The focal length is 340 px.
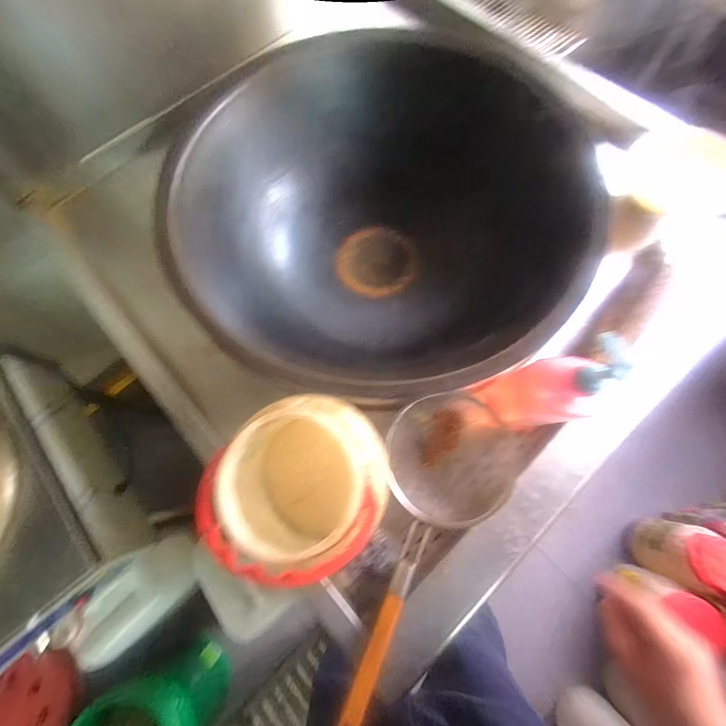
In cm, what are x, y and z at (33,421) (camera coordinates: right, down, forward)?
(-64.3, 11.3, 66.2)

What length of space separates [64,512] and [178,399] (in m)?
0.328

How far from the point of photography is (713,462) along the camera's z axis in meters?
1.358

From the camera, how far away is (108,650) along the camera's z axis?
78.1 centimetres

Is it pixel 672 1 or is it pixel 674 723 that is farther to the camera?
pixel 672 1

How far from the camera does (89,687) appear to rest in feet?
3.108

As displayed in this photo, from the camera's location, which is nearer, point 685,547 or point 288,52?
point 288,52

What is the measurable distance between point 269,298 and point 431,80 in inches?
24.06

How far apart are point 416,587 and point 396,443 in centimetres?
19.3

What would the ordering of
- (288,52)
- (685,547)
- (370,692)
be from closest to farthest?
(370,692) → (288,52) → (685,547)

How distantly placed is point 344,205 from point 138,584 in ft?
3.627

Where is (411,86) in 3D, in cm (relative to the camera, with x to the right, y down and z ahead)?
(11.2, -63.5, 77.8)

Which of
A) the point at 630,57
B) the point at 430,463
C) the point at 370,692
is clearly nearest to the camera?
the point at 370,692

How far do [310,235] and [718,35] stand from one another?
1522 mm

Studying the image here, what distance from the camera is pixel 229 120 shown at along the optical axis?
711mm

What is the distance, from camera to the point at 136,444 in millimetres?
818

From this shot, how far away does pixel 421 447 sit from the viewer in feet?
1.750

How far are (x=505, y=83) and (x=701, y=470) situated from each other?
1.632 m

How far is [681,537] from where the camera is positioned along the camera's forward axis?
997mm

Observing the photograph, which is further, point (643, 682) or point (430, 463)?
point (430, 463)

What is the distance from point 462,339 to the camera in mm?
743

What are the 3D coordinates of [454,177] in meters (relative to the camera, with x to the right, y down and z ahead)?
(0.226, -0.460, 0.839)

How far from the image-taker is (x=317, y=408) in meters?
0.344
